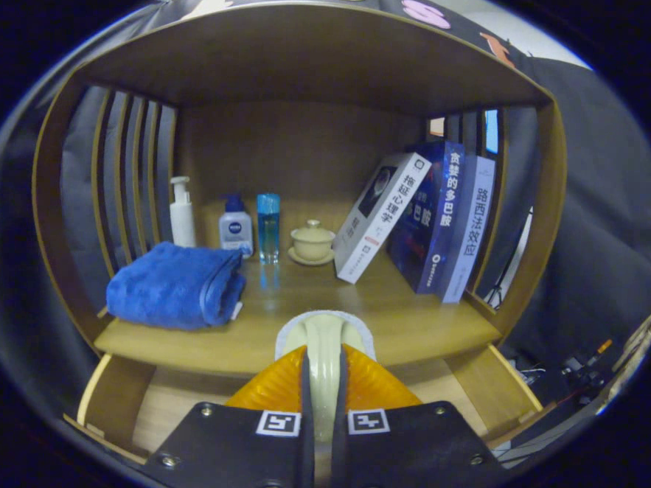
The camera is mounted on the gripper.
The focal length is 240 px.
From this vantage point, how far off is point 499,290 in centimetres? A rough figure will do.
Approximately 96 cm
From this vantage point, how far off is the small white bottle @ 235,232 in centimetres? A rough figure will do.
Approximately 42 cm
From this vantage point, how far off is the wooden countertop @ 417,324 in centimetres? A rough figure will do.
Approximately 28 cm
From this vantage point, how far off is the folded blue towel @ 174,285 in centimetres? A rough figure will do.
Approximately 23 cm
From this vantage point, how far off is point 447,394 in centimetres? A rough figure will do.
Approximately 26 cm
